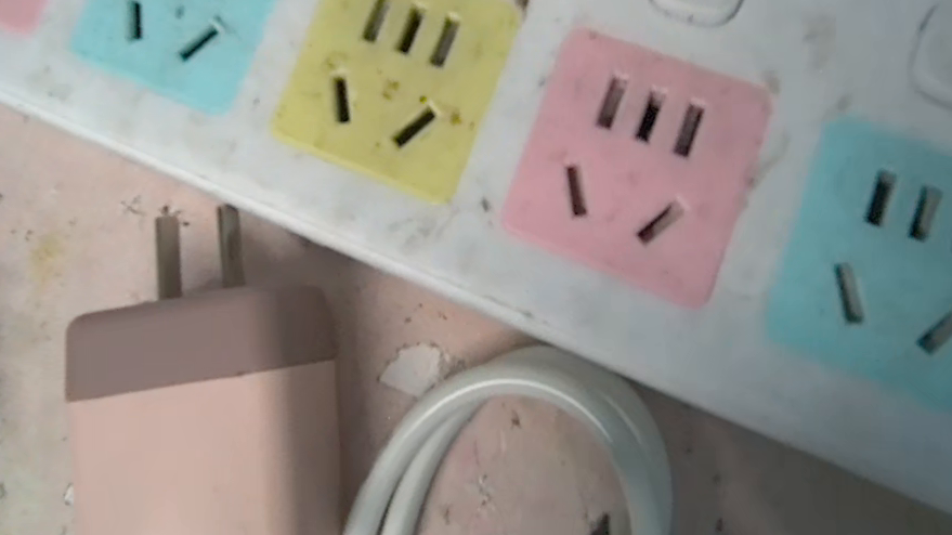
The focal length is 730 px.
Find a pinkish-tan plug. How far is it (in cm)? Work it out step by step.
Position in the image: (197, 378)
Edges: (68, 414), (335, 392)
Size in the image = sqrt((335 - 68)^2 + (414 - 392)^2) = 268 px
Physical size ≈ 4.8 cm
Depth = focal length * physical size / size in the image = 730 * 4.8 / 268 = 13.1 cm
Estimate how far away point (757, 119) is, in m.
0.118
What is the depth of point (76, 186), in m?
0.164
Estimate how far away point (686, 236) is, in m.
0.117
